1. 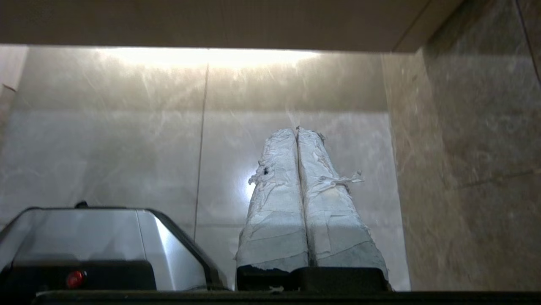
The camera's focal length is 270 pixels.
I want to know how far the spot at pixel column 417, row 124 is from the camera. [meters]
About 0.669 m
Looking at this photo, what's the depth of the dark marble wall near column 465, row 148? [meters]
About 0.514 m
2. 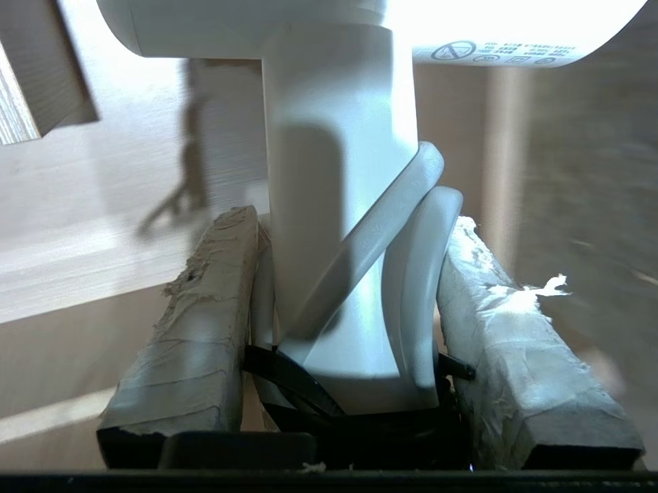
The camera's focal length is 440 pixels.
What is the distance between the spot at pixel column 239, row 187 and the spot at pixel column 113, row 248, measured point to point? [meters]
About 0.114 m
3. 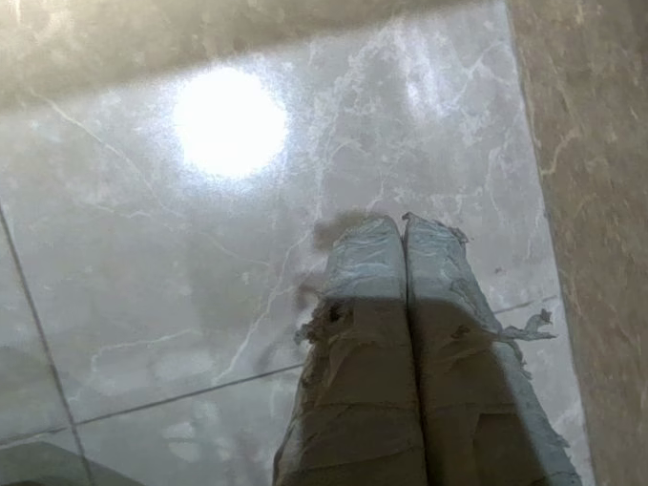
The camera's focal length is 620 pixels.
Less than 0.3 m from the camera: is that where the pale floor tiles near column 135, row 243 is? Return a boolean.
False
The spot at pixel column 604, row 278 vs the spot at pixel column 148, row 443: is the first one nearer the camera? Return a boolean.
True
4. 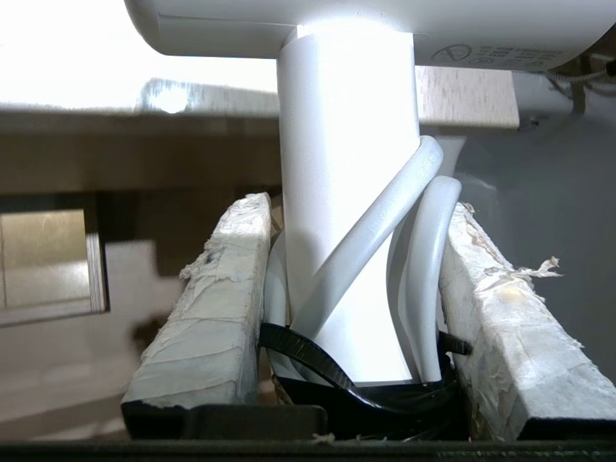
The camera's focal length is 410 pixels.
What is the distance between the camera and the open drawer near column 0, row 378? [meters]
About 0.643 m
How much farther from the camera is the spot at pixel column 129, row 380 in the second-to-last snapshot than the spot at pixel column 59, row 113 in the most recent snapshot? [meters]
0.440 m
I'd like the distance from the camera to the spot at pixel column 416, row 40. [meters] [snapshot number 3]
About 0.645 m
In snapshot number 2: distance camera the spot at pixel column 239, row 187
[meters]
About 0.361 m
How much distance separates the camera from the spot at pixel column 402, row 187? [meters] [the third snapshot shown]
About 0.658 m
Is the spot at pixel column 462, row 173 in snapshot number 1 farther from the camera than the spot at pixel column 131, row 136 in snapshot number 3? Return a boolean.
False
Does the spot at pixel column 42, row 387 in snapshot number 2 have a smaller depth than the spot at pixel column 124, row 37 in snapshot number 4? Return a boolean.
False
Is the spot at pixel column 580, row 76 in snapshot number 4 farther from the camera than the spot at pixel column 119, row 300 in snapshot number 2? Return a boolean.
True
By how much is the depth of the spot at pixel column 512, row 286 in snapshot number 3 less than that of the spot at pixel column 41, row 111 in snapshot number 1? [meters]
0.115 m
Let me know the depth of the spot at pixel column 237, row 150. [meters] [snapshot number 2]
About 0.349 m
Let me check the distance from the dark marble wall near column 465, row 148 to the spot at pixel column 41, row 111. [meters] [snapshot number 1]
About 1.096 m
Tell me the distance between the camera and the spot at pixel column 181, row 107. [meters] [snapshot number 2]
About 0.323 m
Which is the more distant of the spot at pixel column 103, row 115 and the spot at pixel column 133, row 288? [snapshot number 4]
The spot at pixel column 133, row 288
